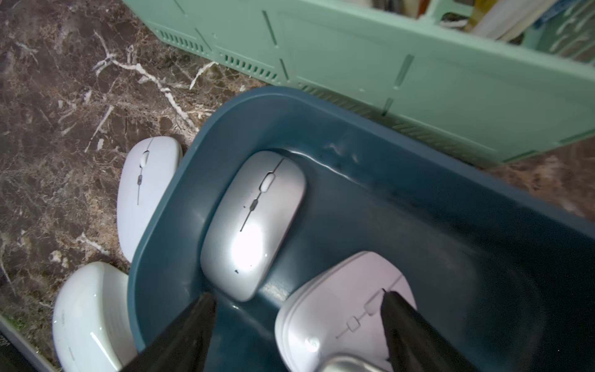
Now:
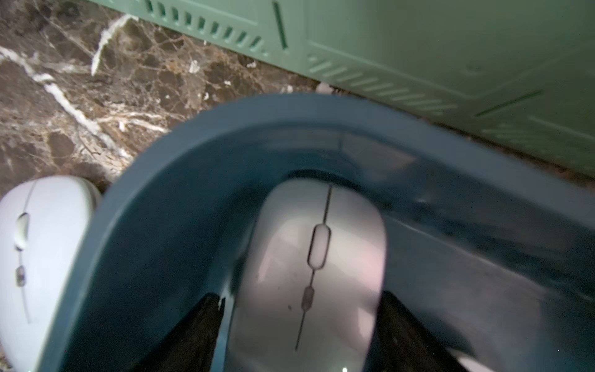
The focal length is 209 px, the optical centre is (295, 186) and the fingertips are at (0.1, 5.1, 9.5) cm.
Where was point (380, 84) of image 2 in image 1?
[334, 99]
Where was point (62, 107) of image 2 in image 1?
[171, 104]
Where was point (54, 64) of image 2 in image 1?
[172, 83]
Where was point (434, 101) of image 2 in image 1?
[360, 107]
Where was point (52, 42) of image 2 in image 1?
[174, 73]
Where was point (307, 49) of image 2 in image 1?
[297, 80]
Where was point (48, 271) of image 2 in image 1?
[153, 179]
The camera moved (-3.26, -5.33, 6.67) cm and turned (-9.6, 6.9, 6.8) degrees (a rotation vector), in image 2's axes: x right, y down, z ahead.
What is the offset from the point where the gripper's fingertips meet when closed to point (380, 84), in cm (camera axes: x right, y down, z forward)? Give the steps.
In image 1: (334, 99)
Lens distortion: small
With the camera's turn undone = (334, 99) rotated by (9.6, -6.9, -6.8) degrees = (297, 53)
Parallax in x = 297 − 380 = -83 px
Pixels from centre = 297 − 295 = 2 px
Depth = (focal length × move right − pixels from centre × move ahead) ÷ parallax = (209 × (-3.26) − 2 × 6.67) ÷ (-83) = (-681.34 − 13.34) ÷ (-83) = -694.68 ÷ (-83) = 8.4 cm
Right of the camera ≈ 3.4 cm
Down from the camera ≈ -3.8 cm
From the fingertips = (right, down, depth) − fingertips = (3.4, -3.8, 8.4) − (0.1, 5.1, 9.5) = (3.3, -8.9, -1.1) cm
Between the fingers? no
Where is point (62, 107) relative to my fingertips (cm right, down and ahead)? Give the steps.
In image 1: (171, 104)
Lens distortion: small
With the camera's turn undone = (171, 104) rotated by (9.6, -6.9, -6.8) degrees = (108, 71)
Parallax in x = 108 − 62 = 46 px
Pixels from centre = 108 − 295 = -187 px
Depth = (focal length × move right − pixels from centre × move ahead) ÷ parallax = (209 × (-3.26) − (-187) × 6.67) ÷ 46 = (-681.34 − (-1247.29)) ÷ 46 = 565.95 ÷ 46 = 12.3 cm
Right of the camera ≈ -13.8 cm
Down from the camera ≈ -4.4 cm
From the fingertips = (right, down, depth) − fingertips = (-13.8, -4.4, 12.3) − (0.1, 5.1, 9.5) = (-13.9, -9.5, 2.8) cm
Between the fingers? no
